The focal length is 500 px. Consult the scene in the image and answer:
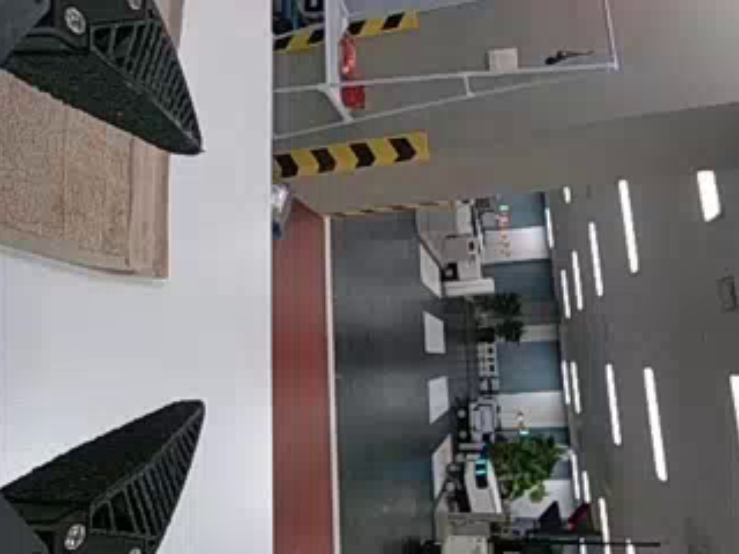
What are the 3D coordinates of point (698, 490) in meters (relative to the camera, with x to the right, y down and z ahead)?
(3.079, 2.003, 4.483)

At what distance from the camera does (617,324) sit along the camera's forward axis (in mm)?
7248

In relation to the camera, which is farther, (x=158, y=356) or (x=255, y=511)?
(x=255, y=511)

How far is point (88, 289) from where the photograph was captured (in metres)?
0.36

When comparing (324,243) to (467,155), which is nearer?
(467,155)

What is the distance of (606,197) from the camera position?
733.4 cm

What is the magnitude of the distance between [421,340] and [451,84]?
4508mm

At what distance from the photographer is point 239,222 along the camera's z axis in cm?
55.0

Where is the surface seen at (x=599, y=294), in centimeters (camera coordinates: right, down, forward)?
(401.1, 30.2, 850.9)

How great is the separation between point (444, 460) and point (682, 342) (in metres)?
3.84

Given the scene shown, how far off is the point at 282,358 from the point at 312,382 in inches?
17.11

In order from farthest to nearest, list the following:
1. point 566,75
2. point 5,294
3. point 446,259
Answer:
point 446,259, point 566,75, point 5,294

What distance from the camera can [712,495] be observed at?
4153 mm

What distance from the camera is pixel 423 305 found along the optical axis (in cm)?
691.3

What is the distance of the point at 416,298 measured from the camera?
6.44m

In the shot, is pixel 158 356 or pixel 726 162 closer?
pixel 158 356

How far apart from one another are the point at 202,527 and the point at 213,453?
61mm

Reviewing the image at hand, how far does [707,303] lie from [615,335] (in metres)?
3.72

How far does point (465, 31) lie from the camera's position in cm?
224.9

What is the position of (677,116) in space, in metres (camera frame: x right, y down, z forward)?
(1.271, -0.663, 1.977)

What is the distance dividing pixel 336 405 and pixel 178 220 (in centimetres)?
298.0

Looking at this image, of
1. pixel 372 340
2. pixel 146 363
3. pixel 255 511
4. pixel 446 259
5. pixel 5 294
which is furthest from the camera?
pixel 446 259

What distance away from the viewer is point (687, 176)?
13.428 feet
